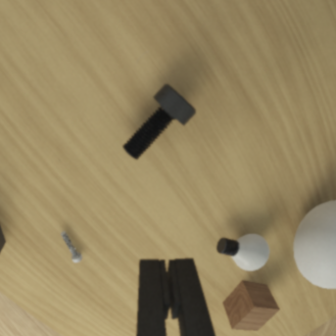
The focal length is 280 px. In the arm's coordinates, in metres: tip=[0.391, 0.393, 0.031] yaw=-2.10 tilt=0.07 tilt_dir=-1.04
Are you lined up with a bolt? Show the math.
Bolt: pixel (159, 121)
Going straight down, the gripper lands at: (152, 195)
Offset right in the image ≈ 0.001 m
Offset up in the image ≈ 0.053 m
Image right, in the arm's axes = (cos(yaw), sin(yaw)) = (cos(-2.10), sin(-2.10)) = (-0.505, -0.863)
Image up, in the arm's axes = (-sin(yaw), cos(yaw)) = (0.863, -0.505)
Move = offset right · image right + offset up · image up = 0.001 · (-0.505, -0.863) + 0.053 · (0.863, -0.505) = (0.045, -0.028) m
Target = tip + move = (0.391, 0.393) + (0.045, -0.028) = (0.436, 0.365) m
Length of the move = √(0.045² + (-0.028)²) = 0.053 m
Lined up (within 0.02 m)? 0.053 ≥ 0.02, so no
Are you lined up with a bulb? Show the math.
Bulb: pixel (245, 250)
Going straight down, the gripper lands at: (152, 195)
Offset right in the image ≈ 0.065 m
Offset up in the image ≈ -0.035 m
Image right, in the arm's axes = (cos(yaw), sin(yaw)) = (cos(-2.10), sin(-2.10)) = (-0.505, -0.863)
Image up, in the arm's axes = (-sin(yaw), cos(yaw)) = (0.863, -0.505)
Move = offset right · image right + offset up · image up = 0.065 · (-0.505, -0.863) + (-0.035) · (0.863, -0.505) = (-0.063, -0.038) m
Target = tip + move = (0.391, 0.393) + (-0.063, -0.038) = (0.328, 0.355) m
Length of the move = √((-0.063)² + (-0.038)²) = 0.074 m
Lined up (within 0.02 m)? 0.074 ≥ 0.02, so no
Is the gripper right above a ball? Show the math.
Ball: pixel (334, 244)
Going straight down, the gripper lands at: (152, 195)
Offset right in the image ≈ 0.115 m
Offset up in the image ≈ -0.015 m
Image right, in the arm's axes = (cos(yaw), sin(yaw)) = (cos(-2.10), sin(-2.10)) = (-0.505, -0.863)
Image up, in the arm's axes = (-sin(yaw), cos(yaw)) = (0.863, -0.505)
Move = offset right · image right + offset up · image up = 0.115 · (-0.505, -0.863) + (-0.015) · (0.863, -0.505) = (-0.071, -0.092) m
Target = tip + move = (0.391, 0.393) + (-0.071, -0.092) = (0.320, 0.301) m
Length of the move = √((-0.071)² + (-0.092)²) = 0.116 m
Lined up (within 0.02 m)? 0.116 ≥ 0.02, so no
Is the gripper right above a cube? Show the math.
Cube: pixel (249, 305)
Going straight down, the gripper lands at: (152, 195)
Offset right in the image ≈ 0.081 m
Offset up in the image ≈ -0.093 m
Image right, in the arm's axes = (cos(yaw), sin(yaw)) = (cos(-2.10), sin(-2.10)) = (-0.505, -0.863)
Image up, in the arm's axes = (-sin(yaw), cos(yaw)) = (0.863, -0.505)
Move = offset right · image right + offset up · image up = 0.081 · (-0.505, -0.863) + (-0.093) · (0.863, -0.505) = (-0.121, -0.023) m
Target = tip + move = (0.391, 0.393) + (-0.121, -0.023) = (0.270, 0.370) m
Length of the move = √((-0.121)² + (-0.023)²) = 0.123 m
Lined up (within 0.02 m)? 0.123 ≥ 0.02, so no
